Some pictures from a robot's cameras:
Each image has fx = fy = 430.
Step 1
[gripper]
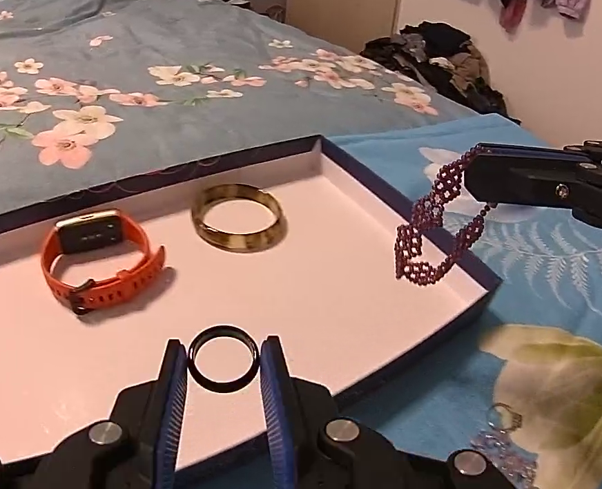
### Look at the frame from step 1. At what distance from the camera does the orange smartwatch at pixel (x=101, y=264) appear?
Around 23.7 cm

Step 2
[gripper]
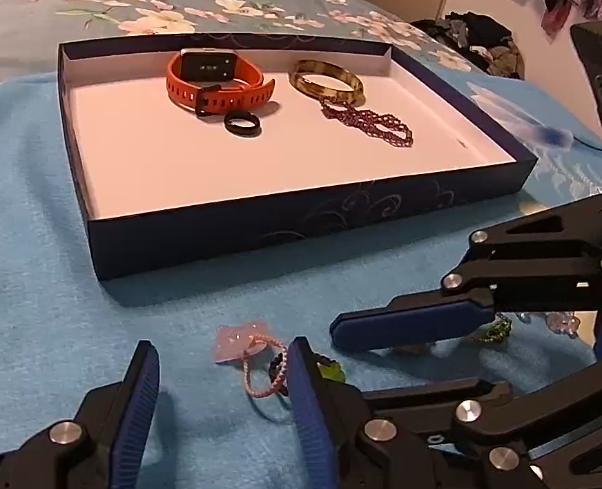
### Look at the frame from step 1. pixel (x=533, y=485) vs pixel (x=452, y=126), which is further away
Pixel (x=452, y=126)

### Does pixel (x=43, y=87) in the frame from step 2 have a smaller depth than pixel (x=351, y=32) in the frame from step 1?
Yes

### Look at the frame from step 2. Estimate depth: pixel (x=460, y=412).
Around 10.6 cm

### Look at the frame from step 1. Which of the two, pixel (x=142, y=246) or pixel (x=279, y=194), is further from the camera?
Pixel (x=279, y=194)

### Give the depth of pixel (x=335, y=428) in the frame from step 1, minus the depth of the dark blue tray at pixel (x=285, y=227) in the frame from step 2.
-10.5 cm

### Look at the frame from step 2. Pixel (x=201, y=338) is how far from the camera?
Around 15.0 cm

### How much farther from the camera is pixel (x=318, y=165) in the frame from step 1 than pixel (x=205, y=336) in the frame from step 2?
19.7 cm

